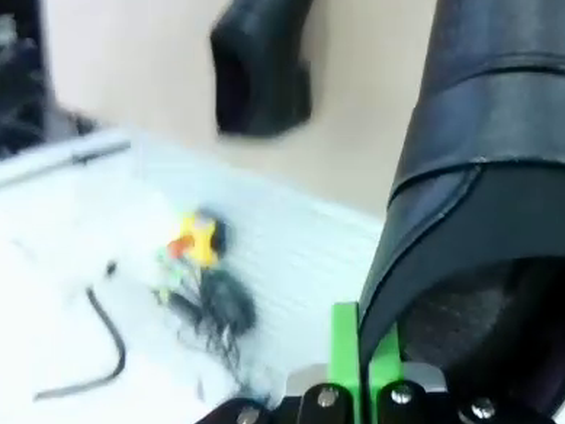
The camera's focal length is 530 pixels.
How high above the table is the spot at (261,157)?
0 millimeters
